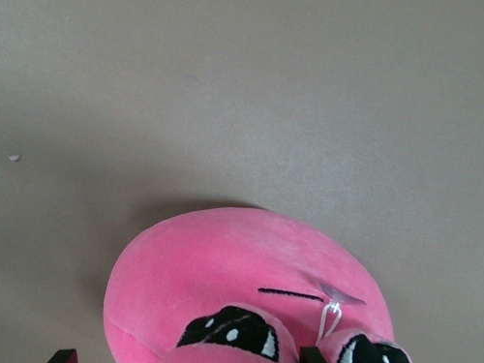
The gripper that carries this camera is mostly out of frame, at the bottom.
Question: I need to point straight at the toy at (219, 293). How much left/right, how much up/down? Report lengths in mm.
Answer: 13 mm to the right, 21 mm up

Question: Give the along-axis distance from the fingertip plane to the toy at (219, 293). Report lengths in mm.
Answer: 21 mm

